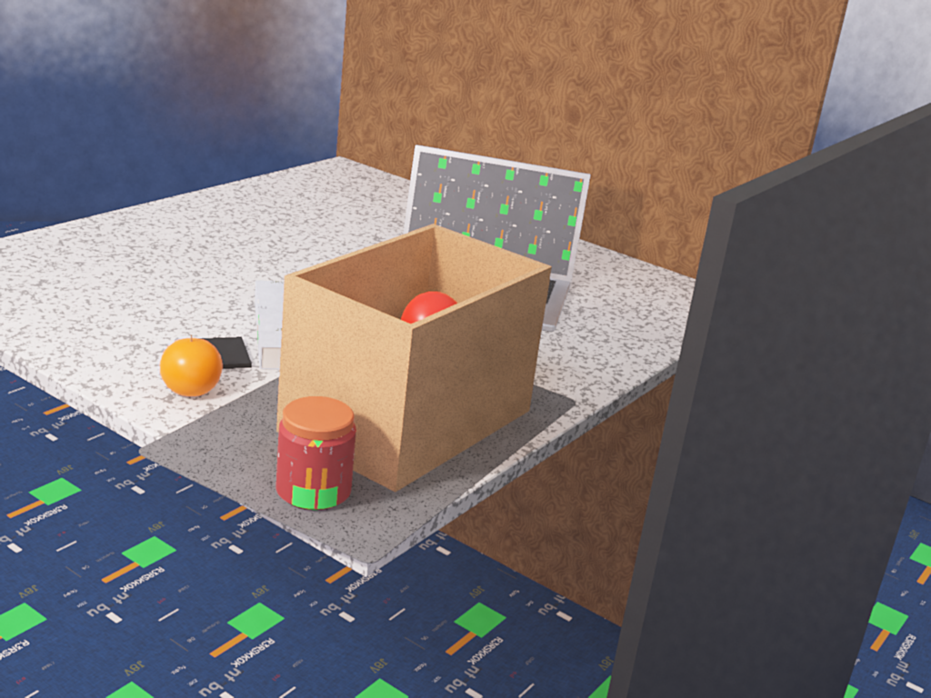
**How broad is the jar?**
0.09 m

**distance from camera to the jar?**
1.33 m

